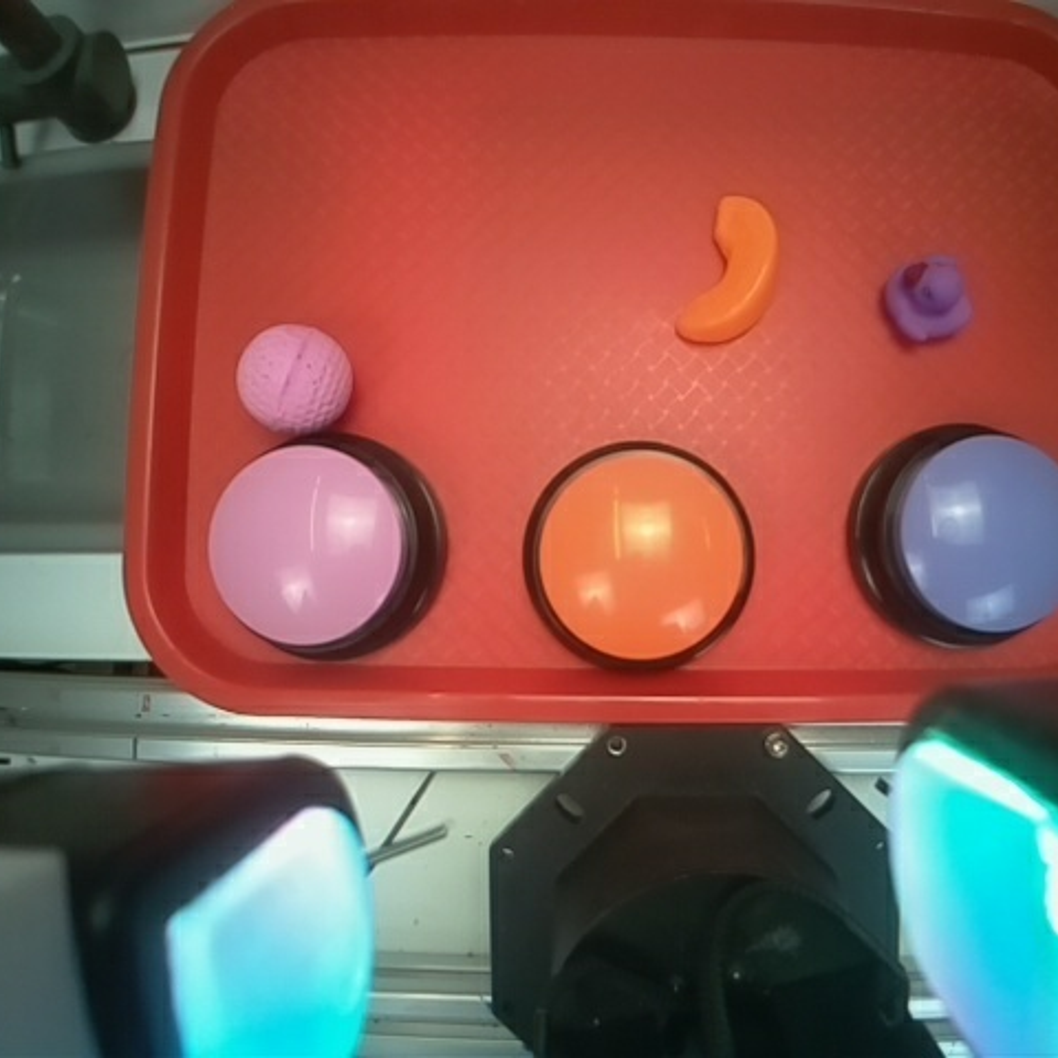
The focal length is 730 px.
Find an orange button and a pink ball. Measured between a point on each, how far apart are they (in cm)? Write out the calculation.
Orange button: at (635, 554), depth ≈ 25.0 cm
Pink ball: at (296, 375), depth ≈ 24.9 cm
Gap across the image ≈ 13.3 cm
Depth gap = 25.0 - 24.9 = 0.1 cm
Total distance = sqrt(gap across the image^2 + depth gap^2) = sqrt(13.3^2 + 0.1^2) = 13.3 cm
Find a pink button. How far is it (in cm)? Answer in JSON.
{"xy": [311, 545], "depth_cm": 24.7}
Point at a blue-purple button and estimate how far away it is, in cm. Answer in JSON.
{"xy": [981, 536], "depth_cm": 25.6}
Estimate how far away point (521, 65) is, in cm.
29.4
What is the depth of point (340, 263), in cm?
28.9
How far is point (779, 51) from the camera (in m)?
0.298
